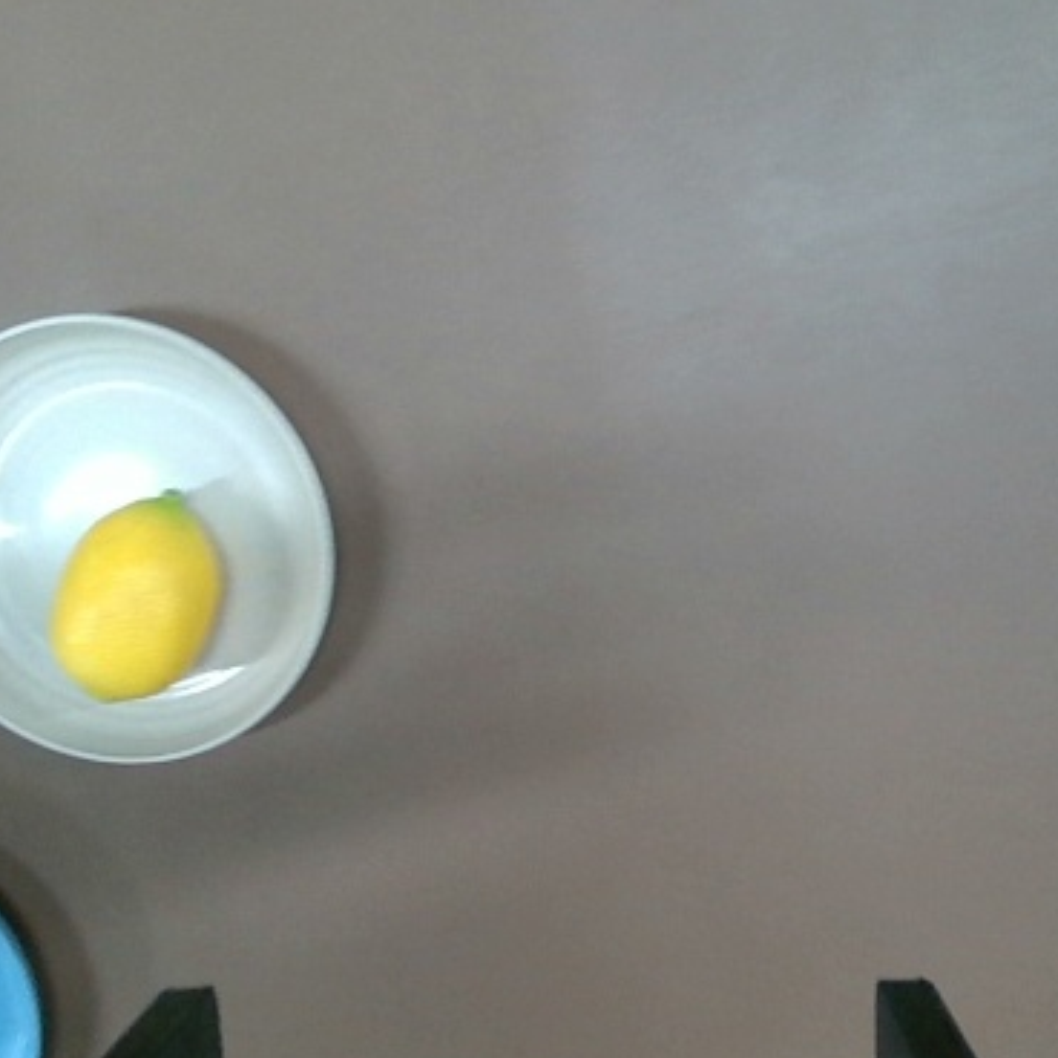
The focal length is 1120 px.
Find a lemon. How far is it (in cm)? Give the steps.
Location: (139, 599)
Opposite edges: (66, 673), (207, 533)
Apparent size = √((207 - 66)² + (673 - 533)²) = 199 px
True size ≈ 7.9 cm
Distance = focal length · true size / apparent size = 1120 · 7.9 / 199 = 44.5 cm
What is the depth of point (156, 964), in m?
0.551
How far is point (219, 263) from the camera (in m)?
0.483
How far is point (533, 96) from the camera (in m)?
0.463
